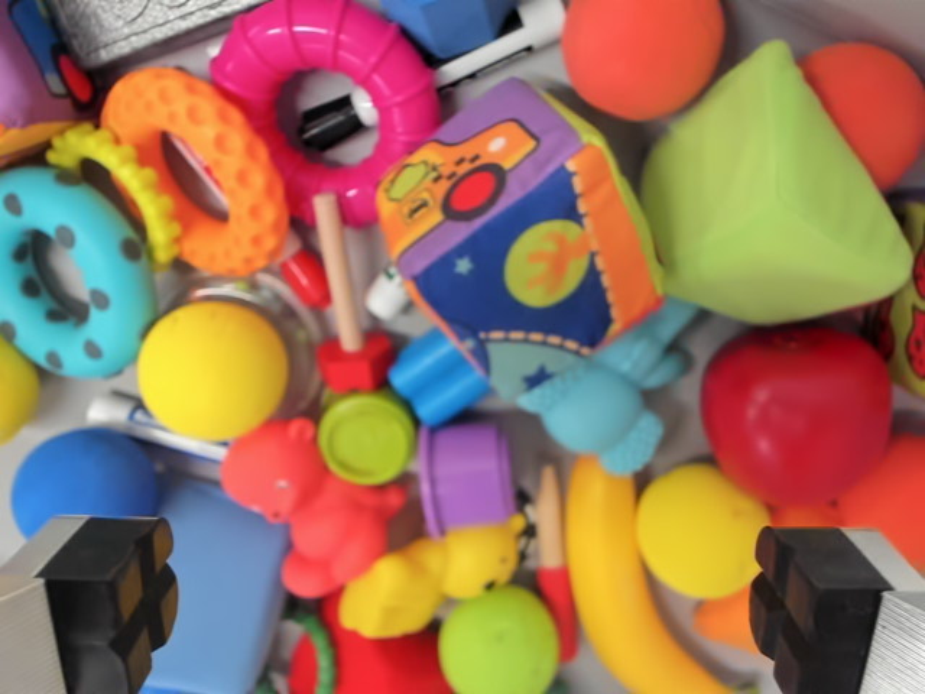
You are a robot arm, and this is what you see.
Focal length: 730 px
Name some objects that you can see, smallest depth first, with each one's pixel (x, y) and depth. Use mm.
colorful fabric cube: [516, 229]; 243 mm
green pyramid block: [758, 208]; 250 mm
pink ring toy: [268, 44]; 280 mm
orange ring toy: [145, 104]; 286 mm
red apple: [794, 415]; 294 mm
turquoise spotted ring: [54, 203]; 299 mm
yellow ball: [207, 370]; 309 mm
blue ball: [80, 472]; 326 mm
purple toy cup: [466, 480]; 328 mm
red bear figurine: [278, 470]; 330 mm
yellow ball: [697, 532]; 333 mm
yellow ball: [19, 380]; 338 mm
green ball: [505, 639]; 353 mm
yellow toy banana: [619, 616]; 367 mm

